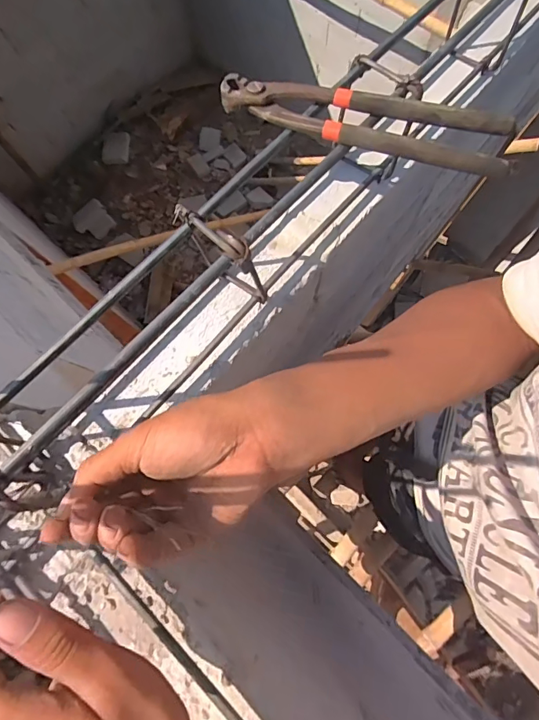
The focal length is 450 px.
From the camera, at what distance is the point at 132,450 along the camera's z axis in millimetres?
267

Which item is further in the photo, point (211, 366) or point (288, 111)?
point (211, 366)

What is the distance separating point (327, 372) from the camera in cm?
30.3

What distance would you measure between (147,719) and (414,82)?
1.402 ft

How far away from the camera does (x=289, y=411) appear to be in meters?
0.279

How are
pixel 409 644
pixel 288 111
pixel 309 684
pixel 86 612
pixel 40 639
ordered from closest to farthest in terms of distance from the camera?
pixel 40 639, pixel 288 111, pixel 86 612, pixel 309 684, pixel 409 644

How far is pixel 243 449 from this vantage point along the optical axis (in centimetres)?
26.9

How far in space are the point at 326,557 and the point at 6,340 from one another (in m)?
0.932

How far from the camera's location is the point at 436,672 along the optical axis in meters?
1.130

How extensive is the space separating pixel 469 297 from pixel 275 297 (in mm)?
173

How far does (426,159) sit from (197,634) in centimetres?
40.1

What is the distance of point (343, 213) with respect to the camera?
43.8 cm

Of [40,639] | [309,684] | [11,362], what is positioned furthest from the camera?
[11,362]

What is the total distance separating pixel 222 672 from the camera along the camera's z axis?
0.385 metres

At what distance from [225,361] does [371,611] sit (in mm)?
940

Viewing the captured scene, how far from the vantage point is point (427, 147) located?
0.963ft

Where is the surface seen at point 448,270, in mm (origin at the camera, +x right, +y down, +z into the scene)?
(672, -343, 1613)

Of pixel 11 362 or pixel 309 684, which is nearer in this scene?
pixel 309 684

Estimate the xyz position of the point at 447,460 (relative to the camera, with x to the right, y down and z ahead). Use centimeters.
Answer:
(18.5, 9.9, 47.7)

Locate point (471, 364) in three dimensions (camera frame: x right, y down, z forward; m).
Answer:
(0.155, 0.001, 0.340)

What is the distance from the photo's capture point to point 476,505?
1.444 ft

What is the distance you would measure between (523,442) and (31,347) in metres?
0.610

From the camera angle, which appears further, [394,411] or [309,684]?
[309,684]
